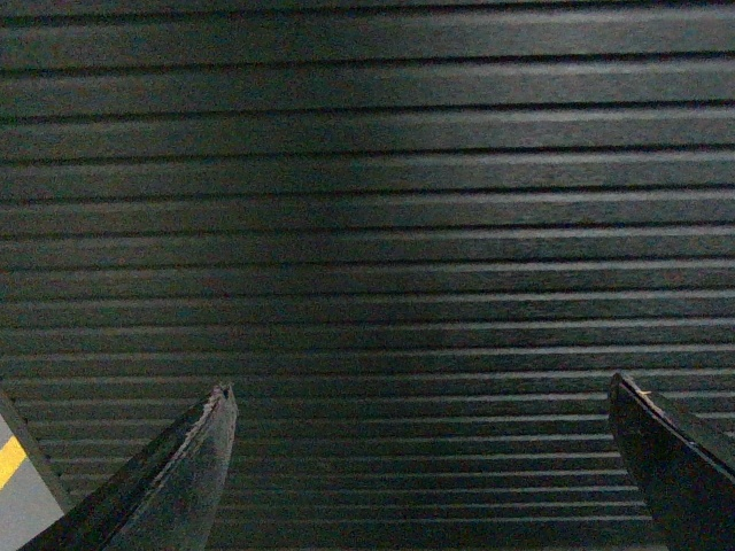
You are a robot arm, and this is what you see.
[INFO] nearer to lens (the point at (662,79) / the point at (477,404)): point at (662,79)
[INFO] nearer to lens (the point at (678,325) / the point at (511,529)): point at (678,325)
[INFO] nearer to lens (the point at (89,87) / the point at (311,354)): point at (89,87)
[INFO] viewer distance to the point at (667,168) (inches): 10.1
